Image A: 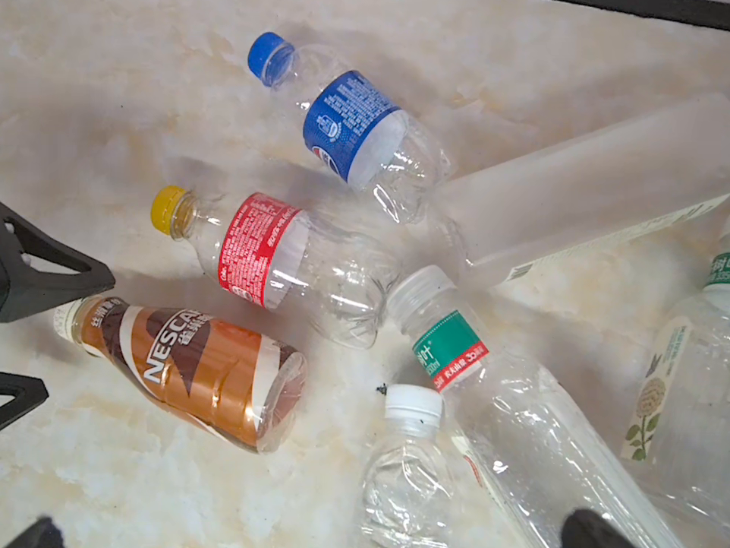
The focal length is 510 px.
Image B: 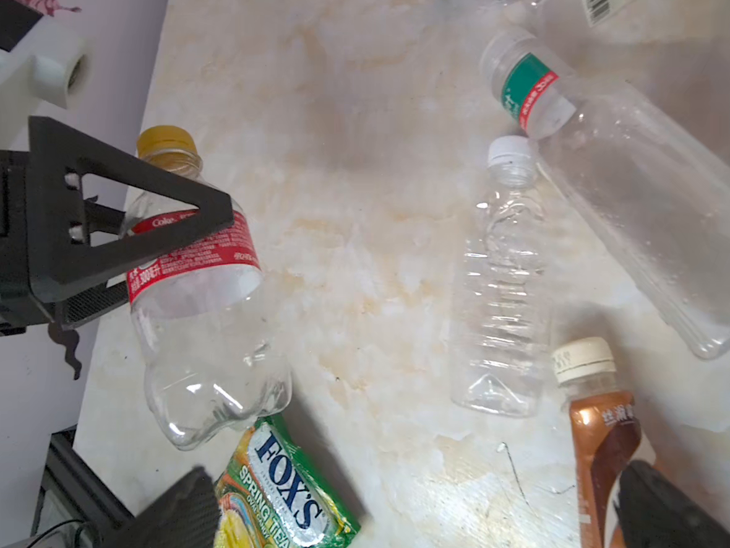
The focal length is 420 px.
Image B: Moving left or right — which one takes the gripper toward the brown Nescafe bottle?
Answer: Right
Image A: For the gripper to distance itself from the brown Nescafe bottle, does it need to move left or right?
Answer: Right
